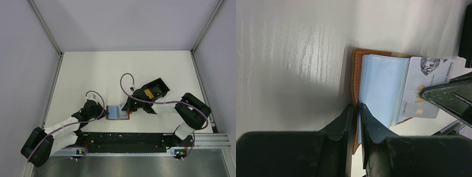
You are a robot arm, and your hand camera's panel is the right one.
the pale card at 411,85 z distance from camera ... 18.0 centimeters
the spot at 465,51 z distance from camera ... 28.5 centimeters
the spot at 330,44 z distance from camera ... 11.6 centimeters
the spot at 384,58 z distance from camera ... 14.5 centimeters
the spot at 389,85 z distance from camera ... 16.2 centimeters
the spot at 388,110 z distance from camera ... 17.5 centimeters
